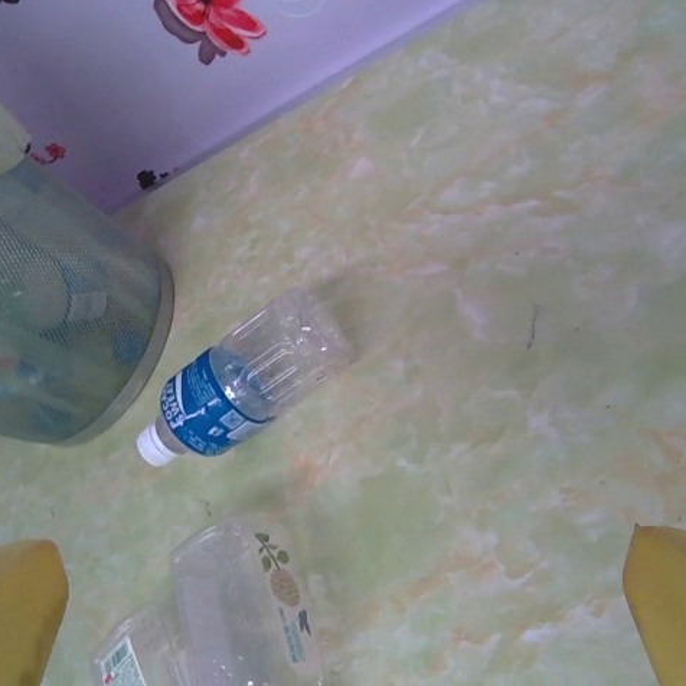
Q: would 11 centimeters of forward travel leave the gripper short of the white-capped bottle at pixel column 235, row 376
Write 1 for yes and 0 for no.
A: 1
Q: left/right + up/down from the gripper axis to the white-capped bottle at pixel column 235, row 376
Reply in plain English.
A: Aligning the claw with the white-capped bottle at pixel column 235, row 376 in gripper coordinates takes 6 centimeters to the left and 9 centimeters down.
